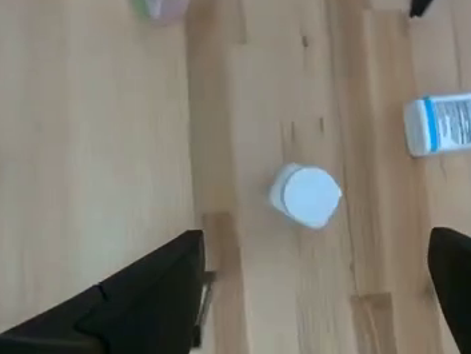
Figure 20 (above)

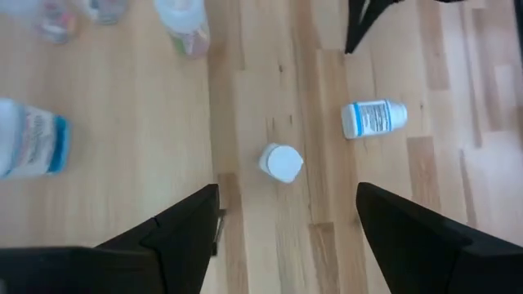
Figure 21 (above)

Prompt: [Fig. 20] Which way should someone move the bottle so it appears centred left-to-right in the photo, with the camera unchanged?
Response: Left

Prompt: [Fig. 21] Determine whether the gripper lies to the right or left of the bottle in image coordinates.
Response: Left

